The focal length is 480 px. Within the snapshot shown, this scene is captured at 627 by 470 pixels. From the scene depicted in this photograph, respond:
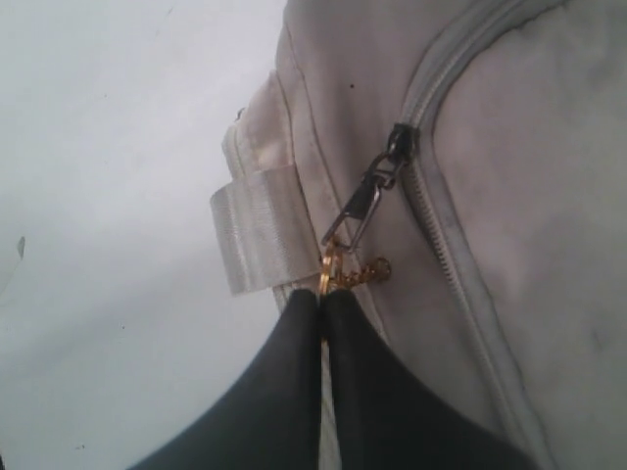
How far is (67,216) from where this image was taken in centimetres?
34.3

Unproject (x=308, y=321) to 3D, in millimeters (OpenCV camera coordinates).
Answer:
(-1, 23, 103)

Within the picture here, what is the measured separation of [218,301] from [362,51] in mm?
194

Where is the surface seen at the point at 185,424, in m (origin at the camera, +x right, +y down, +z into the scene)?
(-0.078, 0.129, 0.300)

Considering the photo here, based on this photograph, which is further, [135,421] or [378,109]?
[135,421]

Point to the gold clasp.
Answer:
(338,269)

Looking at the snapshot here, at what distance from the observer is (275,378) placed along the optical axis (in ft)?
0.266

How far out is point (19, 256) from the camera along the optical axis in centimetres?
34.7

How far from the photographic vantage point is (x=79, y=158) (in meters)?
0.348

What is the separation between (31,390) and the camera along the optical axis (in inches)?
12.91

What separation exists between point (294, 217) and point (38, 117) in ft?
0.943

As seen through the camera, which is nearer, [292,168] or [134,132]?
[292,168]

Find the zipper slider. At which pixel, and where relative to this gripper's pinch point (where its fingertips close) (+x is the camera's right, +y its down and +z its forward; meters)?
(399, 139), offset (0.031, -0.059, 0.051)

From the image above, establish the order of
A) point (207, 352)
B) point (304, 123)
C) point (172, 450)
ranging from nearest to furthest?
point (172, 450) → point (304, 123) → point (207, 352)

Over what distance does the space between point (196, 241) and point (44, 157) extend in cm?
13.8

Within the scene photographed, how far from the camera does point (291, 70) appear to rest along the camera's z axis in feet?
0.546

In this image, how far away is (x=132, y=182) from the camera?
0.336m

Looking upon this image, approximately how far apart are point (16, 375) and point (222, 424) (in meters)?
0.335

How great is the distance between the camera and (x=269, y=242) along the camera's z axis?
0.538ft
